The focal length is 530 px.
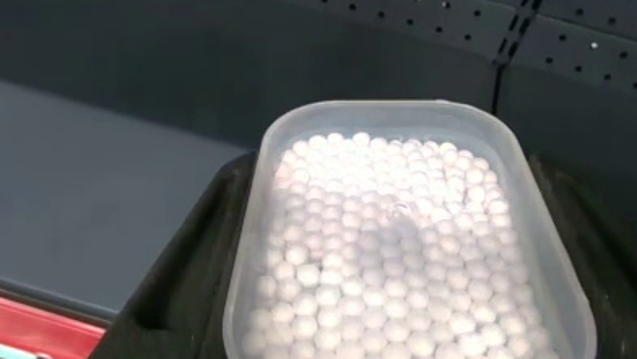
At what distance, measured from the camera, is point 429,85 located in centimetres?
42.8

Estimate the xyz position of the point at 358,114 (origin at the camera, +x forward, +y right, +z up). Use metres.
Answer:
(0.123, 0.009, 0.015)

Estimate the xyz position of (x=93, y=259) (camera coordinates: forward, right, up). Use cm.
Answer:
(32.2, -13.3, -4.8)

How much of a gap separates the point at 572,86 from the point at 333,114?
39.2cm

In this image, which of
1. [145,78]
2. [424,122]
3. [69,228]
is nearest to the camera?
[424,122]

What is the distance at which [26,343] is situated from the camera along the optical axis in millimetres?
334

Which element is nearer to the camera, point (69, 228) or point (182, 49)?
point (69, 228)

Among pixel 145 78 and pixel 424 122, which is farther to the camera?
pixel 145 78

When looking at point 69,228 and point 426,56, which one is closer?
point 69,228

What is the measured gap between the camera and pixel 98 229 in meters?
0.333

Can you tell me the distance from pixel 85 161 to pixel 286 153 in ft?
0.928

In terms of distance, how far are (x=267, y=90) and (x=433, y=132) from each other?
0.982ft

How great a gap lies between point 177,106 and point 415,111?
0.981 feet

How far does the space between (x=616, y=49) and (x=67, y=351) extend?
1.504 ft

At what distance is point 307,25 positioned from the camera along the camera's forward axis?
1.497 ft

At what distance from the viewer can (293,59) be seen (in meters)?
0.431

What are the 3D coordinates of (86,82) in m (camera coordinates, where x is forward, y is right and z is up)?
(0.401, -0.169, 0.071)

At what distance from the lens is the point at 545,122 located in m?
0.418

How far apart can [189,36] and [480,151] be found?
1.189 feet

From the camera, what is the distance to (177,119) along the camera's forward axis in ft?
1.266

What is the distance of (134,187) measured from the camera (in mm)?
352

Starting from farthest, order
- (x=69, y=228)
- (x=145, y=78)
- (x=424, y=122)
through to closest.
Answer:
(x=145, y=78), (x=69, y=228), (x=424, y=122)

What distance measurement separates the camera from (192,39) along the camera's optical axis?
17.06 inches
